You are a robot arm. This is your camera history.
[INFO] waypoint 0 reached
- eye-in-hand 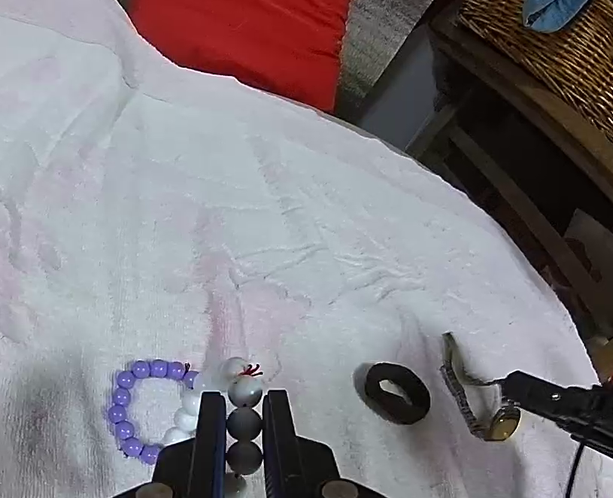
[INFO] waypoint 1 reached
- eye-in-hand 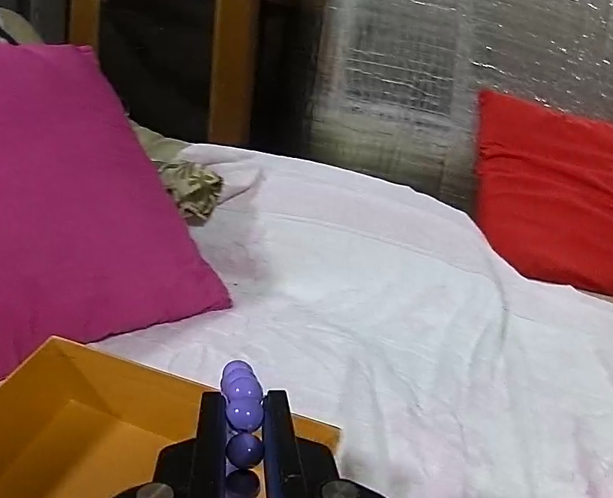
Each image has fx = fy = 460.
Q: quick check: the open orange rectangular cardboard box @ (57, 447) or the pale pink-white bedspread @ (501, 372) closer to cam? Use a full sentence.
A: Looking at the open orange rectangular cardboard box @ (57, 447) and the pale pink-white bedspread @ (501, 372), what sits nearer the lens is the open orange rectangular cardboard box.
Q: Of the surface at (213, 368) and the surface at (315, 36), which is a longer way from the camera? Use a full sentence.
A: When the surface at (213, 368) and the surface at (315, 36) are compared by camera distance, the farther is the surface at (315, 36).
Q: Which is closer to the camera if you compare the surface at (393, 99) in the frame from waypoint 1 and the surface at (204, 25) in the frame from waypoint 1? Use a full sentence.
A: Depth-wise, of the surface at (393, 99) in the frame from waypoint 1 and the surface at (204, 25) in the frame from waypoint 1, the nearer is the surface at (204, 25) in the frame from waypoint 1.
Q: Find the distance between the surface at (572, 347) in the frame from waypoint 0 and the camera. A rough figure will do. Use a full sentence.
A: The surface at (572, 347) in the frame from waypoint 0 is at a depth of 57 cm.
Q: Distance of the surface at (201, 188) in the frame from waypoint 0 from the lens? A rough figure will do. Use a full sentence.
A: Looking through the camera, the surface at (201, 188) in the frame from waypoint 0 is about 35 cm away.
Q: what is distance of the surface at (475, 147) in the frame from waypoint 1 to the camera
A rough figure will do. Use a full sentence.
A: The estimated depth of the surface at (475, 147) in the frame from waypoint 1 from the camera is 94 cm.
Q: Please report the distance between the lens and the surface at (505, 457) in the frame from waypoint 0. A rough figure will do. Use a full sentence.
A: The distance between the lens and the surface at (505, 457) in the frame from waypoint 0 is 30 cm.
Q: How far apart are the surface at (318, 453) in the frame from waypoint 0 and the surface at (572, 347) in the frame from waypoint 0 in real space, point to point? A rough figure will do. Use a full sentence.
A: A straight line from the surface at (318, 453) in the frame from waypoint 0 to the surface at (572, 347) in the frame from waypoint 0 would be 62 cm long.
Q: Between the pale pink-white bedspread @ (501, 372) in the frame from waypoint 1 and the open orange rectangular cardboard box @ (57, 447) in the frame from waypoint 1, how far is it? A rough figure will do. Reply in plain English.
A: Straight-line distance, the open orange rectangular cardboard box @ (57, 447) in the frame from waypoint 1 to the pale pink-white bedspread @ (501, 372) in the frame from waypoint 1: 39 cm.
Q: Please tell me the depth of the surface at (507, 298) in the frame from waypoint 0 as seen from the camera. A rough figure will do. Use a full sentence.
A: Seen from the camera, the surface at (507, 298) in the frame from waypoint 0 lies at a depth of 52 cm.
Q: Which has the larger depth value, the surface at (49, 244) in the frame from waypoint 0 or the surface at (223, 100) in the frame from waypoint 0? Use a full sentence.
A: Comparing the surface at (49, 244) in the frame from waypoint 0 with the surface at (223, 100) in the frame from waypoint 0, the object at greater depth is the surface at (223, 100) in the frame from waypoint 0.
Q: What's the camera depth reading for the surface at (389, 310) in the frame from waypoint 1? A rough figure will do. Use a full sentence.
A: The range from the camera to the surface at (389, 310) in the frame from waypoint 1 is 50 cm.
